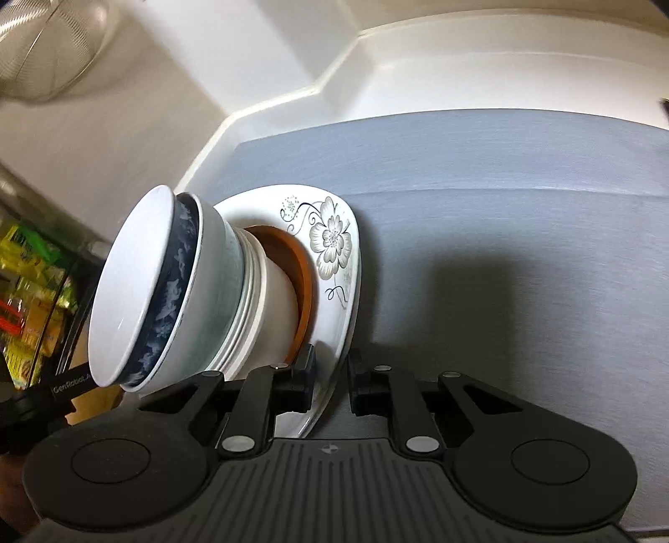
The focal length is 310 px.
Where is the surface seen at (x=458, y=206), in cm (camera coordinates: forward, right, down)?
(19.4, 8.5, -5.0)

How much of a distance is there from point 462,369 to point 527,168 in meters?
0.144

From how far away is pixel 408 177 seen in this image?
22.2cm

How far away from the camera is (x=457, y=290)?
0.172m

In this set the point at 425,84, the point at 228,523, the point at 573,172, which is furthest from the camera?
the point at 425,84

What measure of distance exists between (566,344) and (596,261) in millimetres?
54

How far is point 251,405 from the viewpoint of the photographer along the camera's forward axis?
0.073 metres

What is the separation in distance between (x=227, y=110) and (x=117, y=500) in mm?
407

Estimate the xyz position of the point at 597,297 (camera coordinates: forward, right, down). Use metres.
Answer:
(0.126, 0.148, 0.008)

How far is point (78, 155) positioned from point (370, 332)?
30.8 cm

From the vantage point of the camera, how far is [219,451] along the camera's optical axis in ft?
0.179

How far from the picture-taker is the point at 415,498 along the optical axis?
43mm

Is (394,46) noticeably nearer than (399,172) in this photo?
No

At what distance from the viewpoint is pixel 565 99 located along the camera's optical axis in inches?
7.34

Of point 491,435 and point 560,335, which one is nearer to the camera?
point 491,435

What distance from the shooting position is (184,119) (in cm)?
29.9

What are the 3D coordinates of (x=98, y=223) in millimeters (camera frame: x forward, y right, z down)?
(246, -231, -59)

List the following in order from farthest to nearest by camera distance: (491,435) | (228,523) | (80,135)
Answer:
1. (80,135)
2. (491,435)
3. (228,523)

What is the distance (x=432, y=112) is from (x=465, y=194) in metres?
0.099

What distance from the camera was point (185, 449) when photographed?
0.053 m

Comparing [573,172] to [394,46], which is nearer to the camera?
[573,172]

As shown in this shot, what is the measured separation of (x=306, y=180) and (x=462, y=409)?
0.244 metres

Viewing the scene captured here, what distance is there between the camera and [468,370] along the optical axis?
15.0 cm
